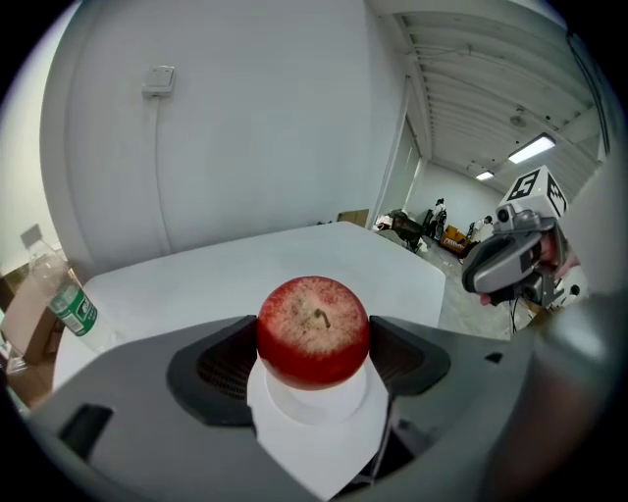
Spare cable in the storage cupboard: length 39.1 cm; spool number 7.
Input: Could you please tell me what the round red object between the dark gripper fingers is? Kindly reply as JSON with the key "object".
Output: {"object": "apple"}
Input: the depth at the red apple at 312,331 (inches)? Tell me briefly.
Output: Estimated at 2.6 inches.
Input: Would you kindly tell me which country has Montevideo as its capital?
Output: Montevideo is the capital of Uruguay.
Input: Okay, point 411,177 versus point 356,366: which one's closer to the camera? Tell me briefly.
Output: I'd say point 356,366.
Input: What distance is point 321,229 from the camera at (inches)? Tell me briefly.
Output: Estimated at 26.1 inches.
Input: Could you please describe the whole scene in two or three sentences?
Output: A red apple sits between the dark fingers of a gripper, above a white table against a pale wall. A clear plastic bottle with a green and white label is on the left, and another gripper device with a black-and-white marker cube is on the right. Behind it, the room stretches back under a white ceiling with bright lights.
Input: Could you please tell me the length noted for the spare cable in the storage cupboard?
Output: The spare cable is noted as 39.1 cm long.
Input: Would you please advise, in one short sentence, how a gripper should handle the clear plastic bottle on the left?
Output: Grip it gently around the middle so the thin plastic isn't crushed, and keep it upright.
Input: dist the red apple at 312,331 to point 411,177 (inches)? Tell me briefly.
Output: Roughly 204.5 inches in a straight line.
